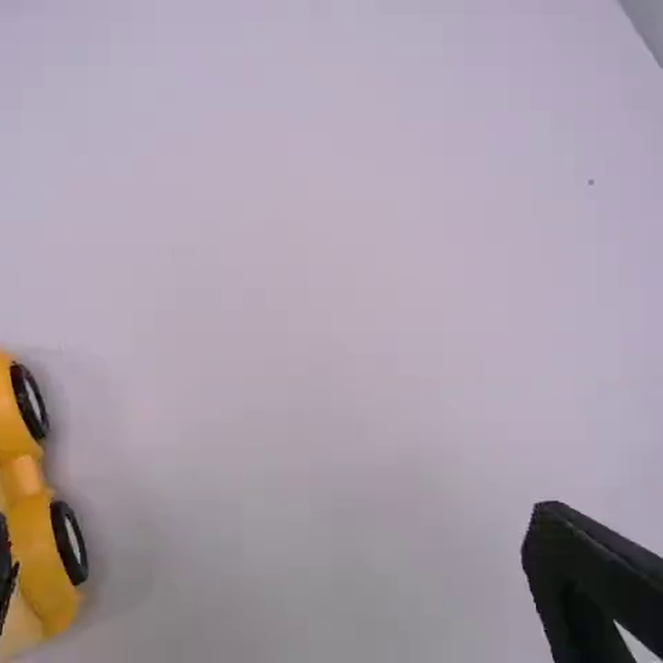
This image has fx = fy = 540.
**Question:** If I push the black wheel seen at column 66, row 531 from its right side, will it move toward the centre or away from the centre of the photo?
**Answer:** Away from the centre.

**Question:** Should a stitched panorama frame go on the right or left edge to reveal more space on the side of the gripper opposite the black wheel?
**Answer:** Right.

